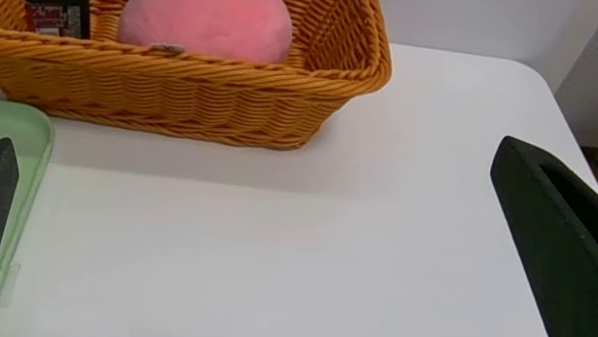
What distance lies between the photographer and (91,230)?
0.368m

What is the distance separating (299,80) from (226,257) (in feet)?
0.374

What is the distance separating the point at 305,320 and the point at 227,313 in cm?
4.5

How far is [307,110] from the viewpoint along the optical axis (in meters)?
0.409

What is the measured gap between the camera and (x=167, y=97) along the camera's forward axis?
0.399 meters

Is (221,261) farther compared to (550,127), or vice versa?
(550,127)

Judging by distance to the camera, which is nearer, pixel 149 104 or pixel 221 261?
pixel 221 261

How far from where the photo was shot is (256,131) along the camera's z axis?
1.425ft

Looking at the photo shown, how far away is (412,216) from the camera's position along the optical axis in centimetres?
44.1

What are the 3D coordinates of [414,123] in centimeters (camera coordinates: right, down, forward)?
(8.8, -3.5, 51.6)

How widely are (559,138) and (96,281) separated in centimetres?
38.6

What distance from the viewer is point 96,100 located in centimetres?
41.0

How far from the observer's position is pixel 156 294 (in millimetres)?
347

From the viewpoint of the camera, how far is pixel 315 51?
516 millimetres

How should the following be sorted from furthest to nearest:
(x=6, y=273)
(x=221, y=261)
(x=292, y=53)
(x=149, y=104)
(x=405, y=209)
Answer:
1. (x=292, y=53)
2. (x=405, y=209)
3. (x=149, y=104)
4. (x=221, y=261)
5. (x=6, y=273)

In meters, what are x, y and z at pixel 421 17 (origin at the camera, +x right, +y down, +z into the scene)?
(0.104, -0.132, 0.579)

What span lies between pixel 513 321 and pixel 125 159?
0.866 feet

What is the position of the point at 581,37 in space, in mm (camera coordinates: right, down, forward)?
(250, -118, 616)

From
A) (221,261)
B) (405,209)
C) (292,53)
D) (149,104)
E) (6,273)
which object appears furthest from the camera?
(292,53)

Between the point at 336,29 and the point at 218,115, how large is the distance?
129mm

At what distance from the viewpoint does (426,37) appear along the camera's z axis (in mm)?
593

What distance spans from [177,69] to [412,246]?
0.188m

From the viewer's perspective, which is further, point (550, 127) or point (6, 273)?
point (550, 127)
